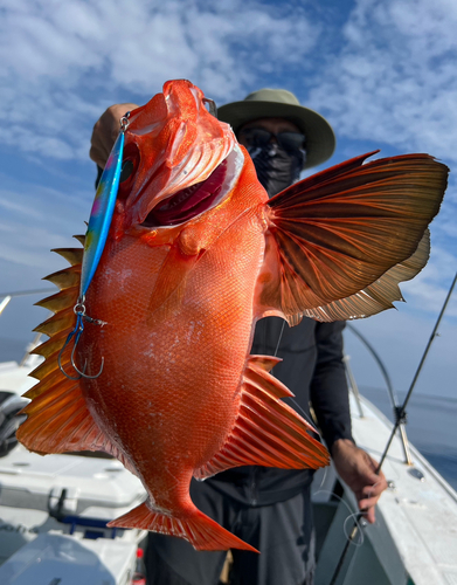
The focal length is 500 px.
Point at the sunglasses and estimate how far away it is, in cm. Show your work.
Pixel: (279, 137)
Edges: (240, 133), (304, 143)
Span in pixels = √((304 - 240)² + (143 - 133)²) = 65 px
Actual span ≈ 14.9 cm
Distance = focal length · actual span / span in pixels = 500 · 14.9 / 65 = 114.6 cm
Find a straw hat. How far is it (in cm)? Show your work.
Pixel: (288, 111)
Edges: (221, 105), (334, 142)
Span in pixels = √((334 - 221)² + (142 - 105)²) = 119 px
Actual span ≈ 30.1 cm
Distance = focal length · actual span / span in pixels = 500 · 30.1 / 119 = 126.5 cm
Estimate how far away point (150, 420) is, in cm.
59.9
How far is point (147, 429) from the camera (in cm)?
60.5
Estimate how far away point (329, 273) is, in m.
0.602
